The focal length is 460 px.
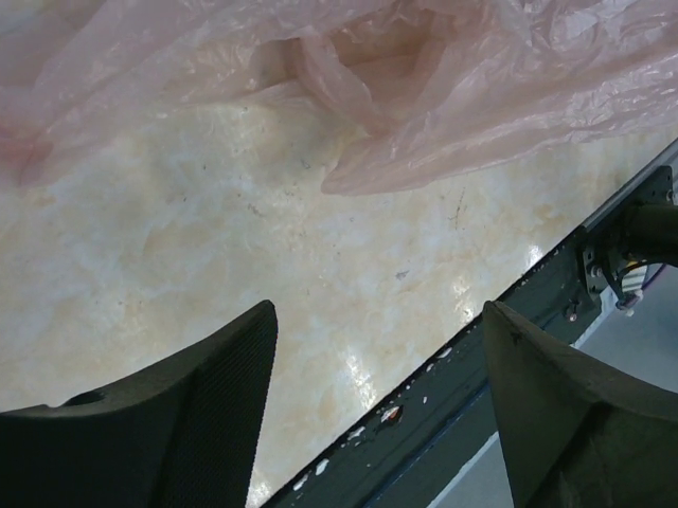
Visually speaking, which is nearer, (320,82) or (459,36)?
(459,36)

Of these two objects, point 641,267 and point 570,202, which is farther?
point 641,267

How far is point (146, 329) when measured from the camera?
23.3 centimetres

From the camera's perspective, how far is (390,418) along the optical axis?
338mm

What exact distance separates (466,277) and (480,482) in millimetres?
204

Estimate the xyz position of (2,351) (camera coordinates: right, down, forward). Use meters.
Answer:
(-0.140, 0.041, 0.203)

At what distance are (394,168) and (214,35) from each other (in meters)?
0.105

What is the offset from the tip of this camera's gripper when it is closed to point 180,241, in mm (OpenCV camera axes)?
(-91, -25, 85)

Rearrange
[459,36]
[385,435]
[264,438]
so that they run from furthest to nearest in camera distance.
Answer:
[385,435]
[264,438]
[459,36]

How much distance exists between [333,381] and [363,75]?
7.55 inches

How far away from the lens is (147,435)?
0.070 metres

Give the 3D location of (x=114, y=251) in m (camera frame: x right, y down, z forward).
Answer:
(-0.102, -0.001, 0.218)

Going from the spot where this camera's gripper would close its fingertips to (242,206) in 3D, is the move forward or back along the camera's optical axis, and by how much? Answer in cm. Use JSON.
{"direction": "forward", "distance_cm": 9.8}

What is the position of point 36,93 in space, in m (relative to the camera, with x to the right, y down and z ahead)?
(-0.119, -0.064, 0.191)

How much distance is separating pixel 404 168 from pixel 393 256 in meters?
0.102

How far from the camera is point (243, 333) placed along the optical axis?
117mm

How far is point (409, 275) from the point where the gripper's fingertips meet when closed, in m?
0.178

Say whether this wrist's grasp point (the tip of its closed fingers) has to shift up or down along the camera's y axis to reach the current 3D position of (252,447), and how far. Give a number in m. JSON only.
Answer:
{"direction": "down", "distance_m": 0.032}

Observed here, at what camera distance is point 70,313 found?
0.701ft

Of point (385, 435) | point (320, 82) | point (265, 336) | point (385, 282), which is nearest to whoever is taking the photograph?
point (265, 336)

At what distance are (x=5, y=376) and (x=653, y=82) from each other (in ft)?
1.066

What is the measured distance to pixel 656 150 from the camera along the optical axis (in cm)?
49.7

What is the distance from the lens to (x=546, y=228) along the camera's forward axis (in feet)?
1.328

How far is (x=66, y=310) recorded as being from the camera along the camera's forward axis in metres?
0.213

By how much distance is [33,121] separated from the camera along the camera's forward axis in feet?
0.632

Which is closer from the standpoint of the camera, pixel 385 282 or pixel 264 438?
pixel 264 438

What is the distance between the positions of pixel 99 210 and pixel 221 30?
0.100m
